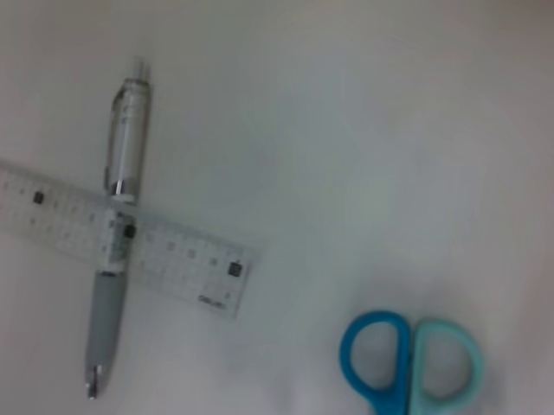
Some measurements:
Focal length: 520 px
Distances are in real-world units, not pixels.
line length the spot at pixel 525,334 to the spot at pixel 104,110: 196 mm
distance from camera to the spot at pixel 462,182: 202 mm
nearest pick (the spot at pixel 525,334, the spot at pixel 104,110): the spot at pixel 525,334
range the spot at pixel 50,207 to the spot at pixel 232,152: 87 mm
